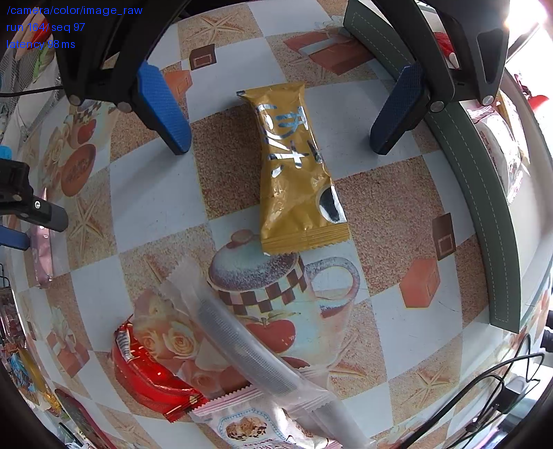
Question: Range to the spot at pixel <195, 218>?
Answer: ~9.9 cm

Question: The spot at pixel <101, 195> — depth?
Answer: ~9.9 cm

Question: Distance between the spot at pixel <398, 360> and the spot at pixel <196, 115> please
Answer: ~18.8 cm

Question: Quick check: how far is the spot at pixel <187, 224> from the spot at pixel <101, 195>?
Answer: ~7.1 cm

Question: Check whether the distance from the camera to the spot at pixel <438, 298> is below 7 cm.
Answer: No

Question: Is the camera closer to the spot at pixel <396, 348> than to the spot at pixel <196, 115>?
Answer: Yes

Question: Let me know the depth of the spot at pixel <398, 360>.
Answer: ~8.7 cm

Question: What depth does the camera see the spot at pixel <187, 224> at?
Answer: ~9.8 cm

